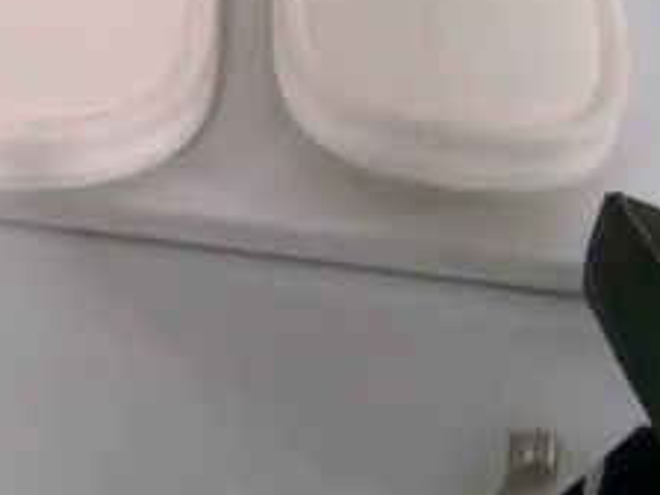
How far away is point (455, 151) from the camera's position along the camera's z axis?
0.269m

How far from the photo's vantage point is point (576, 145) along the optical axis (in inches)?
10.71

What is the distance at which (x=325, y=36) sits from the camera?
0.279 metres

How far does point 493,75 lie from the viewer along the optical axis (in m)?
0.278

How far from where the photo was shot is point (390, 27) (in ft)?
0.928

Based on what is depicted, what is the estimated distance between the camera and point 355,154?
0.271m
